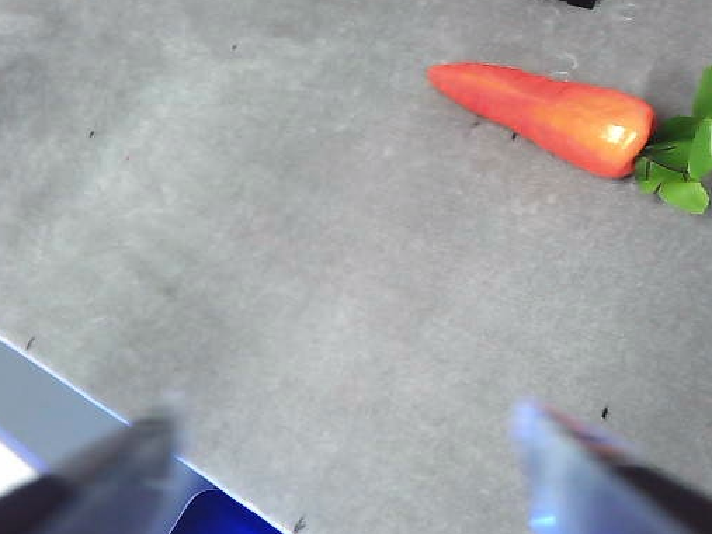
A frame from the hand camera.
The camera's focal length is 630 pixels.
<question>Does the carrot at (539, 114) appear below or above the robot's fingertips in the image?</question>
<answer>above</answer>
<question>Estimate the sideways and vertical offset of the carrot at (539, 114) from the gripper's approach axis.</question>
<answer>right: 10.1 cm, then up: 3.8 cm</answer>
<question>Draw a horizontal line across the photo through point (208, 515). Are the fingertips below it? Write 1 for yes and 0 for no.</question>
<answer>0</answer>
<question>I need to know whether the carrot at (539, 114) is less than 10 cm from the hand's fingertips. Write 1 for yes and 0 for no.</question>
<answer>0</answer>
